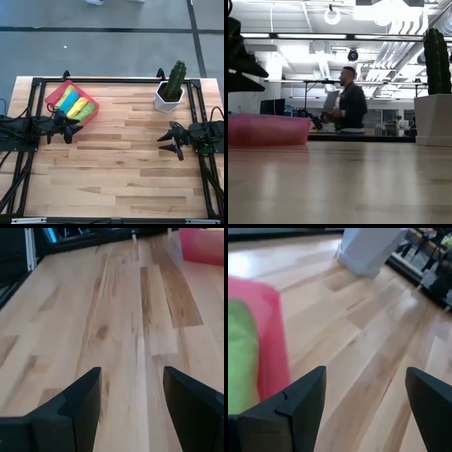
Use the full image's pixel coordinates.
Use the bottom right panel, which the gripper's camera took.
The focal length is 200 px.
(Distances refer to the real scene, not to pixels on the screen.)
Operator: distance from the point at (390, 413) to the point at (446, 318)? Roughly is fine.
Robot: Roughly 43 cm in a straight line.
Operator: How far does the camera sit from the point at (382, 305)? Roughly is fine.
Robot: Depth: 46 cm.
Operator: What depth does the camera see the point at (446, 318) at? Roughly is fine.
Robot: Approximately 57 cm.
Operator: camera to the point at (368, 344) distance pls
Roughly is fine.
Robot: Around 34 cm.
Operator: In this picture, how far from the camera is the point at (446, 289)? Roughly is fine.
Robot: Its depth is about 59 cm.
